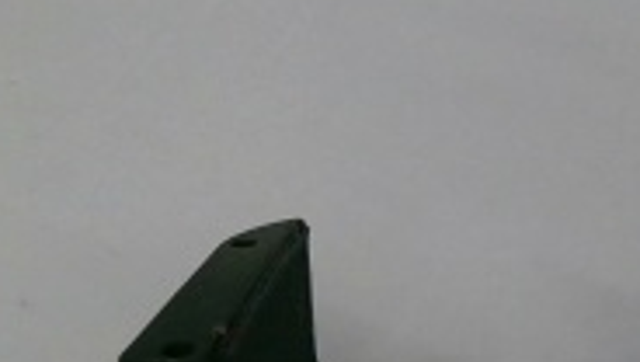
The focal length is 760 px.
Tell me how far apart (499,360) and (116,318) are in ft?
0.219

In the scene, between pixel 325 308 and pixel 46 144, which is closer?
pixel 325 308

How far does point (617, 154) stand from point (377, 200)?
5.4 cm

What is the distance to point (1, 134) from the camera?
0.174 metres

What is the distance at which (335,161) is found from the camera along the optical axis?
16.1 centimetres

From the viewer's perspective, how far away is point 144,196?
0.519 feet

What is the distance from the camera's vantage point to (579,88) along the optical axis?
0.173 meters

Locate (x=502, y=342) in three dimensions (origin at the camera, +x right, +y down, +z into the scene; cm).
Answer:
(3.2, 2.8, 12.7)

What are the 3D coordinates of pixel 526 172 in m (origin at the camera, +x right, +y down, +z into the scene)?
(0.044, -0.002, 0.155)

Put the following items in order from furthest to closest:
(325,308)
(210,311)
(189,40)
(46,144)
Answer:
(189,40)
(46,144)
(325,308)
(210,311)

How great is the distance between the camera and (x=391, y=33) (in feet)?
0.629

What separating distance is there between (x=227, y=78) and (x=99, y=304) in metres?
0.064

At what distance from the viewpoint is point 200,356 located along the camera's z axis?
7.0 centimetres

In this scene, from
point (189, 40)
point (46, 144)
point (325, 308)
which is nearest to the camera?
point (325, 308)

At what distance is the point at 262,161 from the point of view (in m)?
0.163

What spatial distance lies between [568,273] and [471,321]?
0.87 inches

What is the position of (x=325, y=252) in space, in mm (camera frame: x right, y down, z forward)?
(1, 14, 145)

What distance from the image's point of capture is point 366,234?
0.147 m

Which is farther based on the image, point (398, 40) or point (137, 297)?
point (398, 40)

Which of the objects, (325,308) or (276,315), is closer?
(276,315)

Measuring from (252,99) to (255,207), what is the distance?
0.033 metres

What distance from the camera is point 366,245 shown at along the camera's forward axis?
5.72 inches

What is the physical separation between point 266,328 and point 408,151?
8.6cm
